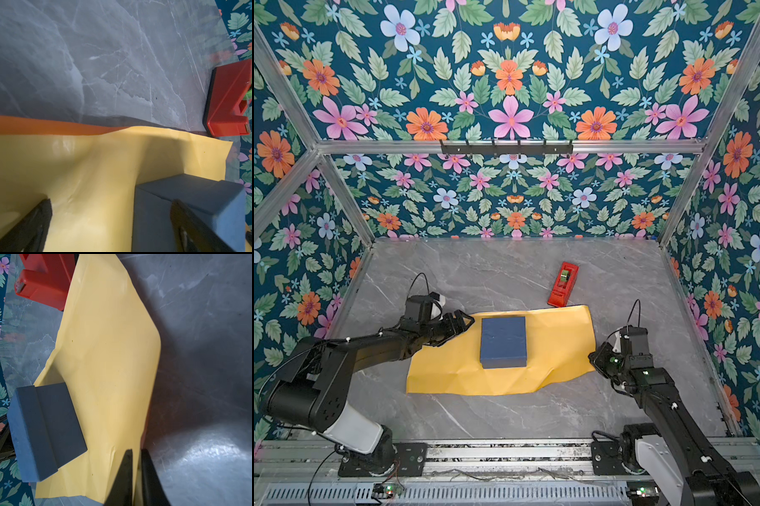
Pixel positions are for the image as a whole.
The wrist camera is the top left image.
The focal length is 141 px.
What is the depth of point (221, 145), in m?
0.362
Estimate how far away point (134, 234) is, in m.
0.150
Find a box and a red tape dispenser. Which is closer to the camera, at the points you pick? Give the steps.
Box: pixel (191, 191), depth ≈ 14.4 cm
Red tape dispenser: pixel (228, 100), depth ≈ 28.2 cm
Comparison: 14.4 < 28.2
Closer to the camera: box
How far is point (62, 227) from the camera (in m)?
0.103
